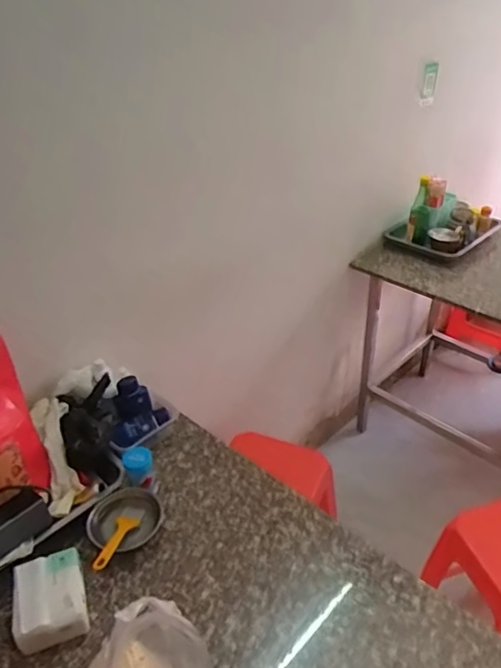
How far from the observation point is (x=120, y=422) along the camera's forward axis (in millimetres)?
1056

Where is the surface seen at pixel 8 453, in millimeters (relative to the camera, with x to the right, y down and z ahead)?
(-376, 186, 826)

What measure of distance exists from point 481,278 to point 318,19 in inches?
32.41

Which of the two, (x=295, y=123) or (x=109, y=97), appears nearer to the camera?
(x=109, y=97)

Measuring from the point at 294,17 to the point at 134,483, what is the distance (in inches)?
42.47

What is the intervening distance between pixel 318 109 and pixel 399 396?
4.214 feet

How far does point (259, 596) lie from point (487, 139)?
5.931 ft

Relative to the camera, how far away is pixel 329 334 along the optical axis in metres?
1.75

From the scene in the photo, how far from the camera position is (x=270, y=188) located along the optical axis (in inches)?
49.42

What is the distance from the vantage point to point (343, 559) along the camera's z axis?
827 mm

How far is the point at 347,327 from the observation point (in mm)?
1802

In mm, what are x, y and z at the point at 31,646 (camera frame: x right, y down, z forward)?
(-304, 434, 739)

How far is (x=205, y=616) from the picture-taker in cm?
76.8

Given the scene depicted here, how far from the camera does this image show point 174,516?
2.982ft

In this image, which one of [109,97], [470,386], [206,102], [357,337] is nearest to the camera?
[109,97]

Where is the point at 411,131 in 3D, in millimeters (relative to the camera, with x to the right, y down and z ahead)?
(501, -628, 1651)

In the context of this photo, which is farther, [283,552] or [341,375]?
[341,375]

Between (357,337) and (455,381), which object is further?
(455,381)

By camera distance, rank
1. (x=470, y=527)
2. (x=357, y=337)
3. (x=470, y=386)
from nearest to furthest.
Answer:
1. (x=470, y=527)
2. (x=357, y=337)
3. (x=470, y=386)

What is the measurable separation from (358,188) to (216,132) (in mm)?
623

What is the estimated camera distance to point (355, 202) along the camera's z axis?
5.100 feet

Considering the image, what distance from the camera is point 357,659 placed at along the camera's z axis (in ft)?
2.34

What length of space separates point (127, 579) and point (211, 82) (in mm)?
893
